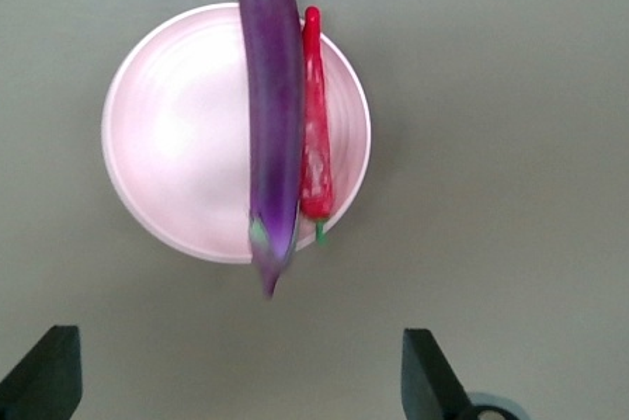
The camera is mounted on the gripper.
**Question for the scene: gripper goes 41 centimetres ahead in its facing direction — is the eggplant at (x=274, y=107) still beyond it? Yes or no?**
no

**Estimate the left/right move needed to align the gripper with the eggplant at (x=274, y=107). Answer in cm.**
0.7 centimetres right

**The eggplant at (x=274, y=107) relative to the end effector axis, up/down, as seen from the wrist camera (cm)?**
6.2 centimetres up

